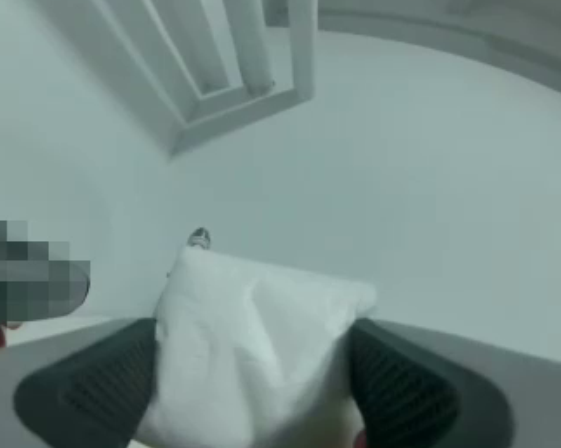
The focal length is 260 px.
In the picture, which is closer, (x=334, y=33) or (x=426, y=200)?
(x=426, y=200)

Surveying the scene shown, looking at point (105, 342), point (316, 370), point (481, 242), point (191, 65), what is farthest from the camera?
point (191, 65)

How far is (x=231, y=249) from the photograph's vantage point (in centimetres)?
91.2

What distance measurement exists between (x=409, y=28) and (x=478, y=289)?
1.547 metres

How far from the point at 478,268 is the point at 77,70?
1.408 m

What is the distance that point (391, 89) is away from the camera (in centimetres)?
105.2

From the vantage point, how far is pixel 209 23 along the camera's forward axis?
802mm

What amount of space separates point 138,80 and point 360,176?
2.866 ft

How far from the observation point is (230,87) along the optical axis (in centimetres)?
112.5

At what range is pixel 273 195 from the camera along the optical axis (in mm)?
958

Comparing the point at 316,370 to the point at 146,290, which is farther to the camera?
the point at 146,290

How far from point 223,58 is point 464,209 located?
3.811 ft

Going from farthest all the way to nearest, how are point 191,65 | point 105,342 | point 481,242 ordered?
point 191,65 > point 481,242 > point 105,342

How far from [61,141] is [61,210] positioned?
0.658ft

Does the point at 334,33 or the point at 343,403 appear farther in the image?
the point at 334,33

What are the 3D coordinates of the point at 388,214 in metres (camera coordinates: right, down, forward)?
(0.378, -0.029, 0.905)

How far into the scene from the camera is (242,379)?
0.088 metres

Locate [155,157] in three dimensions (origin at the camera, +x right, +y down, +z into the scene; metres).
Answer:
(-0.496, -0.262, 0.944)

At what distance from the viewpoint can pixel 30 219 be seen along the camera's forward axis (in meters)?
0.505

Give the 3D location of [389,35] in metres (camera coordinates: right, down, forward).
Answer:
(0.705, -1.121, 1.327)

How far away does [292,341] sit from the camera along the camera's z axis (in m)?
0.094

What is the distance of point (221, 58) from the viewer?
973 millimetres

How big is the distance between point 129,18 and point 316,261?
3.359ft
